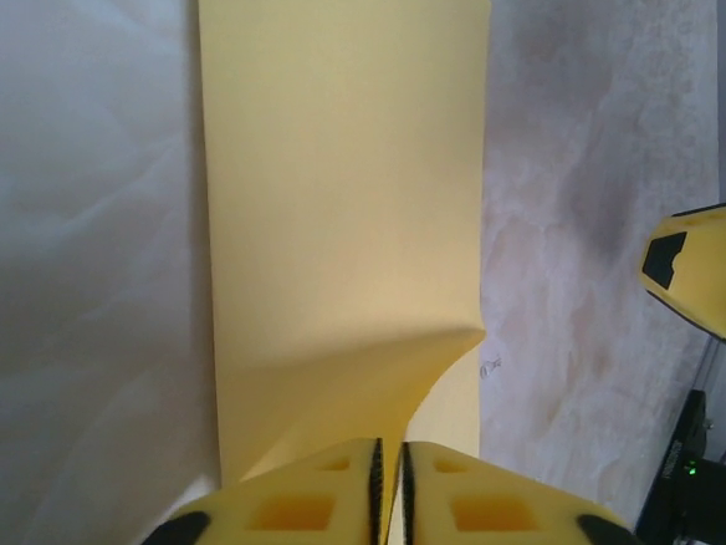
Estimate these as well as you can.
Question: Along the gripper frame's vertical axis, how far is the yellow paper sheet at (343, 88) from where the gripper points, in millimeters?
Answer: Up 63 mm.

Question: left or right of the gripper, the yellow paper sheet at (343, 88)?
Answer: Left.

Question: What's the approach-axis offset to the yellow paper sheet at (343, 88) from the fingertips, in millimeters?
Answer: 56 mm.

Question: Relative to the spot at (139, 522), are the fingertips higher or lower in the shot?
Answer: Higher.

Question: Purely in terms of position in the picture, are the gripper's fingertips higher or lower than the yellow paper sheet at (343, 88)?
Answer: Lower.

